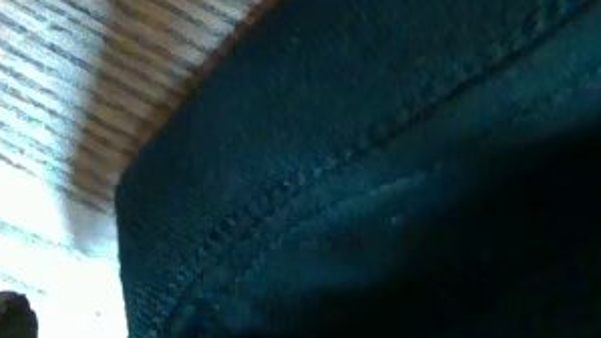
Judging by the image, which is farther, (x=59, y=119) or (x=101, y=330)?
(x=101, y=330)

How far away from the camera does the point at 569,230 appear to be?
0.084 m

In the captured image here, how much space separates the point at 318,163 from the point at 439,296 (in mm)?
28

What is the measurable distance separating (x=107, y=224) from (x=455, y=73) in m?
0.060

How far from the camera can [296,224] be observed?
0.277 feet

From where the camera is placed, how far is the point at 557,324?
0.080 metres

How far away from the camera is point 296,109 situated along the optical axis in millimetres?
78

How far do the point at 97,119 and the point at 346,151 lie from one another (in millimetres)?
37

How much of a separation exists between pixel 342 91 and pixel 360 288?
3.1 cm

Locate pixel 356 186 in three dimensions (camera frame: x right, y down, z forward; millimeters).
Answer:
(7, 2, 80)

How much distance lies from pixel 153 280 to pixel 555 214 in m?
0.054

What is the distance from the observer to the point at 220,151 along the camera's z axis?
8.3 centimetres

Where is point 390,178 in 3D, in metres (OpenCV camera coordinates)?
(0.011, 0.001, 0.080)

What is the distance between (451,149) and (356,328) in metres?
0.033

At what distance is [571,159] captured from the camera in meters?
0.079

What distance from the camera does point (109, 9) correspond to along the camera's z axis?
0.080 m

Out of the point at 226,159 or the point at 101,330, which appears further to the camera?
the point at 101,330

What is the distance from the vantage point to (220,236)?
8.6cm

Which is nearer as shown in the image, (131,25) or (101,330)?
(131,25)

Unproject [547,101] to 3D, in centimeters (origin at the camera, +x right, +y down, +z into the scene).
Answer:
(2.7, -0.7, 7.2)

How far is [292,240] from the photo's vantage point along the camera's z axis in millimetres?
87
